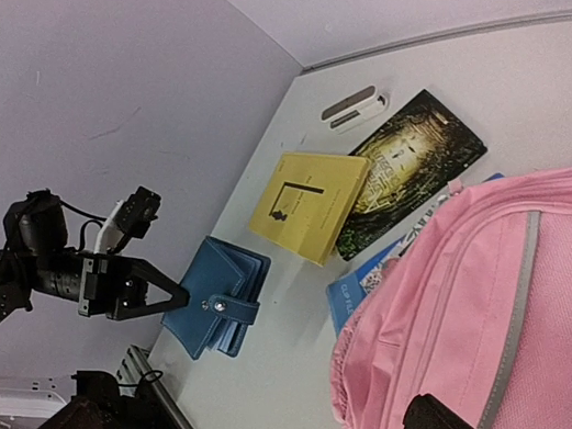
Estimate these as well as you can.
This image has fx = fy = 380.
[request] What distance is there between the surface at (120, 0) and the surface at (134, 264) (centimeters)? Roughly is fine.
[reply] 56
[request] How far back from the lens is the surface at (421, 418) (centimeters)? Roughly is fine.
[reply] 9
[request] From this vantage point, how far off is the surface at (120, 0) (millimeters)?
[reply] 610
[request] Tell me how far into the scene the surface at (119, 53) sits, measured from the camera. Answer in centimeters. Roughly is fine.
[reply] 63
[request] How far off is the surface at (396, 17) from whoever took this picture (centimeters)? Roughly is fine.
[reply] 59
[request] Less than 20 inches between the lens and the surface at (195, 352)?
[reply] Yes.
